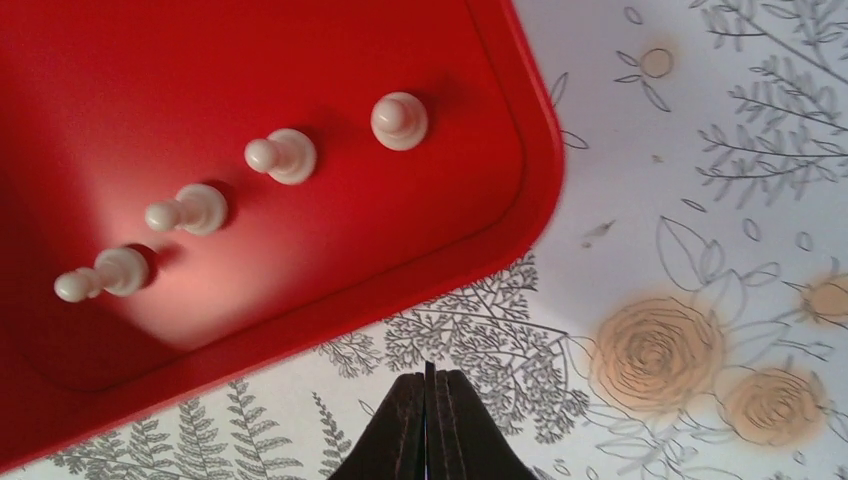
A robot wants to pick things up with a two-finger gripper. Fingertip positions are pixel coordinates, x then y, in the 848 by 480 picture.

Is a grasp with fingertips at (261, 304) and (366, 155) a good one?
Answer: No

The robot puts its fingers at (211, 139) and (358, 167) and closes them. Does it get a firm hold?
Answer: No

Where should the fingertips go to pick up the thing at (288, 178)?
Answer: [[229, 225], [343, 72]]

